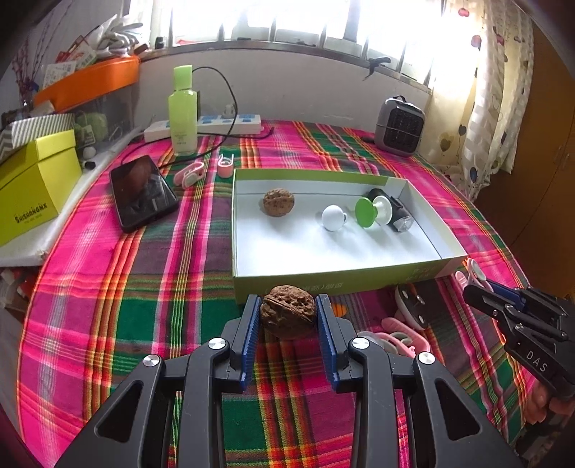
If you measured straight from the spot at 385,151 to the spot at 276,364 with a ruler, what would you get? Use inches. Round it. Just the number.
20
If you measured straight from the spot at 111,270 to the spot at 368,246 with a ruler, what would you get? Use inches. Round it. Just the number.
10
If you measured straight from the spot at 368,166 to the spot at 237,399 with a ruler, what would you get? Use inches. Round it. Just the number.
15
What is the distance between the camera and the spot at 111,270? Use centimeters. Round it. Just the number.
16
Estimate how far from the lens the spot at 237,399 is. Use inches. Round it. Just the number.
5
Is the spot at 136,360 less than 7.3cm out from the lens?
no
